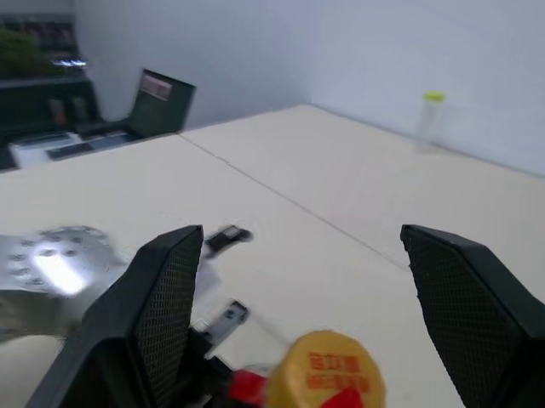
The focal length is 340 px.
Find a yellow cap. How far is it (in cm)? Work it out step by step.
Pixel: (326, 363)
Edges: (275, 369), (378, 369)
Size in the image = 378 - 275 = 103 px
Physical size: about 3.3 cm
Distance from the camera = focal length * physical size / size in the image = 340 * 3.3 / 103 = 10.9 cm
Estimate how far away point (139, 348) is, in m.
0.06
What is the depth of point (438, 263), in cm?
8.3
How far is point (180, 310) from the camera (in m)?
0.08
